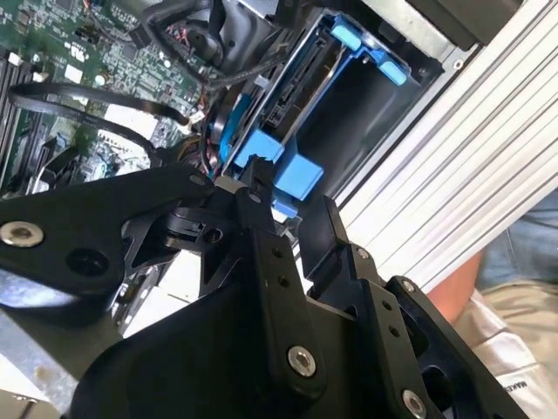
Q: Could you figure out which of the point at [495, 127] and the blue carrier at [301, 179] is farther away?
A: The point at [495, 127] is farther.
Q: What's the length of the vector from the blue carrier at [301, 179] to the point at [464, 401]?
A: I get 6.1 in.
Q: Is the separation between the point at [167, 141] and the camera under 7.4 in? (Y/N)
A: N
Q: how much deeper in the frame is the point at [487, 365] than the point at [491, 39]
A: The point at [487, 365] sits 15.8 in further back.
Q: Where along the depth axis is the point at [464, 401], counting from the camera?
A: I'd estimate 3.3 in.
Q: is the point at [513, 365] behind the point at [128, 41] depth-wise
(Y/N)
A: Y
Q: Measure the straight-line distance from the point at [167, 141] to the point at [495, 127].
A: 13.6 in or so.
